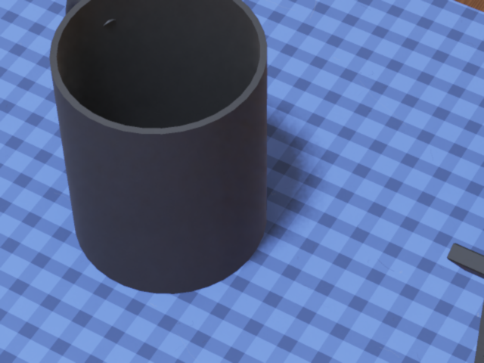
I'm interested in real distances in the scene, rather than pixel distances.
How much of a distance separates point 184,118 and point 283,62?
76 mm

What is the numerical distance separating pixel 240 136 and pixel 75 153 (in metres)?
0.072

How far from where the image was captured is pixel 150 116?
77.5cm

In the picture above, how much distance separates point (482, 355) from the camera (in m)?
0.517

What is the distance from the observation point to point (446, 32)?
83.9cm

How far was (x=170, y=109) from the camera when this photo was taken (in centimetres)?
77.2

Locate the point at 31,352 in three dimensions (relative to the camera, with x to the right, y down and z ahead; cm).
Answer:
(-9.4, 7.6, 72.0)

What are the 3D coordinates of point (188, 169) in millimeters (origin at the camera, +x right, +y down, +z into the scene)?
(-22, -5, 670)

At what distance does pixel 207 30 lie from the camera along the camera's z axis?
72.3 centimetres

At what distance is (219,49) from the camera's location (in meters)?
0.728

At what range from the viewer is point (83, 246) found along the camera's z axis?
747 millimetres

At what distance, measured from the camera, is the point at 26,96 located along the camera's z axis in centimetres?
81.4

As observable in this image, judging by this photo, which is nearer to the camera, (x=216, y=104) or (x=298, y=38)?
(x=216, y=104)

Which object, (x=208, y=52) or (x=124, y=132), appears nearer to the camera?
(x=124, y=132)

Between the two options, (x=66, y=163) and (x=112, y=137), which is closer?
(x=112, y=137)

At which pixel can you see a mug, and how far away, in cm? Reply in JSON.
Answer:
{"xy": [171, 178], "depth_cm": 67.2}

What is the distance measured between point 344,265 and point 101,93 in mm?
137

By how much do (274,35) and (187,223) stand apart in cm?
17.4
